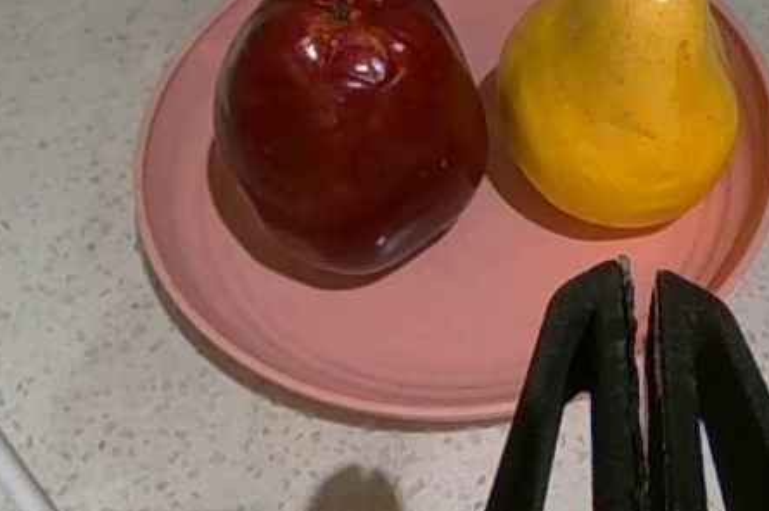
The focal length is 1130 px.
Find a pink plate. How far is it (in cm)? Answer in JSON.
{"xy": [401, 349], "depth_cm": 32.9}
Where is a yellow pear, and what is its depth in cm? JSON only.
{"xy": [617, 90], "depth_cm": 31.2}
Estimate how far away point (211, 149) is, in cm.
35.3
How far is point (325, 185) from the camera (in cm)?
28.7
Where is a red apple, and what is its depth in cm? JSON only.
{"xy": [348, 104], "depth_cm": 27.9}
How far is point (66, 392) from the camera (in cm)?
32.8
